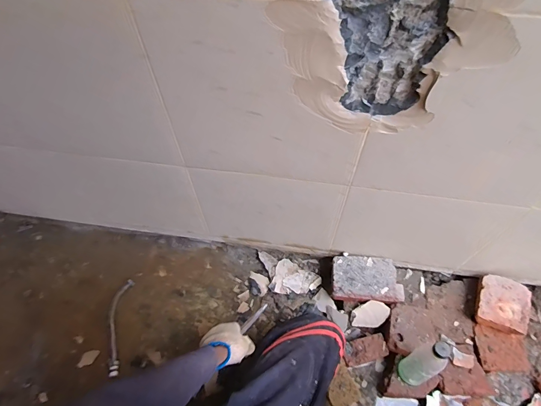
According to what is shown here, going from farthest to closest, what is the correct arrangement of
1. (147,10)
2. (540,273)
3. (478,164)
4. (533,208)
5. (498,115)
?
1. (540,273)
2. (533,208)
3. (478,164)
4. (498,115)
5. (147,10)

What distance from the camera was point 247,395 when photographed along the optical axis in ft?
1.804

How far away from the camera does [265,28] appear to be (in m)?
0.400

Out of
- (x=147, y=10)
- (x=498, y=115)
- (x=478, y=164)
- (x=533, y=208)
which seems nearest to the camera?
(x=147, y=10)

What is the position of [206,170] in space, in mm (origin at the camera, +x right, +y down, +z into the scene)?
(-128, -66, 655)

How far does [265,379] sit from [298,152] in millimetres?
402

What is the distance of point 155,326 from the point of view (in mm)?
849

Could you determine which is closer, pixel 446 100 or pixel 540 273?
pixel 446 100

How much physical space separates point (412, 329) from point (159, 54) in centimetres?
76.0

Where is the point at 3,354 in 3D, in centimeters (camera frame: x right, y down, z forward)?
(-64.1, 36.4, 78.6)

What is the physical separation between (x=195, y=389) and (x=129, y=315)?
439mm

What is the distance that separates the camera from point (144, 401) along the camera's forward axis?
0.386m

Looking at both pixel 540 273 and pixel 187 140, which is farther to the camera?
pixel 540 273

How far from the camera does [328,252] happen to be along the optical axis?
2.842 feet

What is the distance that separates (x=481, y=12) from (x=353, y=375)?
0.753 m

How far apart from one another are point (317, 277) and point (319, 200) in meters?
0.300

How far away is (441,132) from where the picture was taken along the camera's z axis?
49.3cm

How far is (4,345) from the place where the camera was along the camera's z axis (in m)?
0.795

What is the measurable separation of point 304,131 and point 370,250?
0.427 meters

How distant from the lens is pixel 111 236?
945mm

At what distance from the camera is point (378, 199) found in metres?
0.644

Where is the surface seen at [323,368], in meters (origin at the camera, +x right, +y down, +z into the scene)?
(0.103, 0.322, 0.634)

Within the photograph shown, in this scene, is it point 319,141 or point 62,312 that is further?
point 62,312
